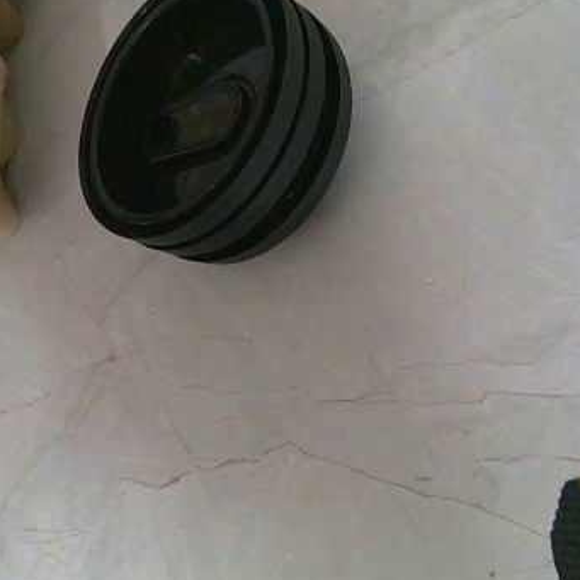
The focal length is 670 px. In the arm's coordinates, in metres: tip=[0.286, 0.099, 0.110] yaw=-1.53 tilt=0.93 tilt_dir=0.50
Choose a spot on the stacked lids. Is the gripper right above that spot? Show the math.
Stacked lids: at (220, 111)
Spot straight below the gripper: (465, 509)
Offset right in the image ≈ -0.054 m
Offset up in the image ≈ 0.119 m
Image right, in the arm's axes = (cos(yaw), sin(yaw)) = (cos(-1.53), sin(-1.53)) = (0.041, -0.999)
Image up, in the arm's axes = (-sin(yaw), cos(yaw)) = (0.999, 0.041)
Move = offset right × image right + offset up × image up = -0.054 × (0.041, -0.999) + 0.119 × (0.999, 0.041) = (0.117, 0.059) m
Goal = tip + move = (0.286, 0.099) + (0.117, 0.059) = (0.403, 0.158) m
Distance to move = √(0.117² + 0.059²) = 0.131 m
Lined up (within 0.02 m)? 0.131 ≥ 0.02, so no
